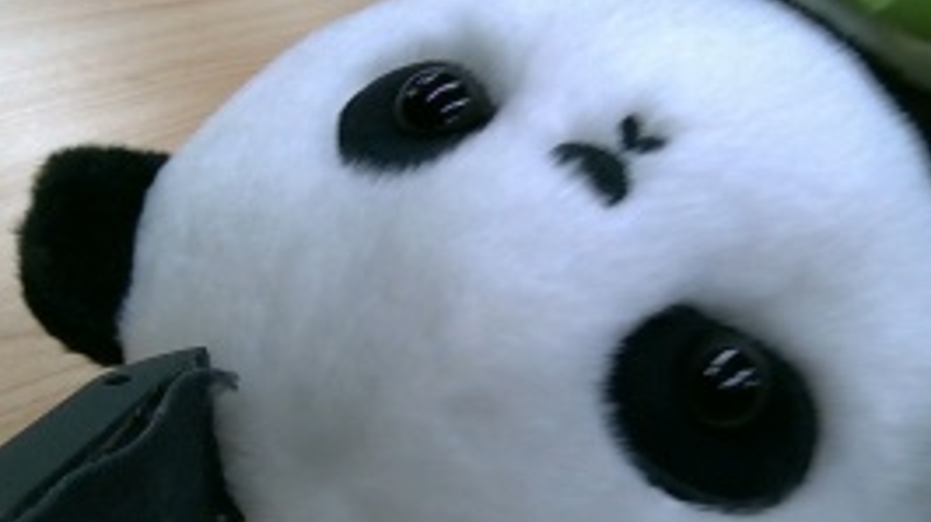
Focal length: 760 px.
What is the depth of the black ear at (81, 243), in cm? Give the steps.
Physical span ~ 3.0 cm
Opposite edges: (59, 342), (103, 147)
Span in pixels = sqrt((103 - 59)**2 + (342 - 147)**2) = 200 px
Distance from the camera = focal length * physical span / span in pixels = 760 * 3.0 / 200 = 11.4 cm
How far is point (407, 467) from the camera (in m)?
0.088
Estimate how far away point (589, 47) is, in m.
0.091
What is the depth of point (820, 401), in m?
0.090
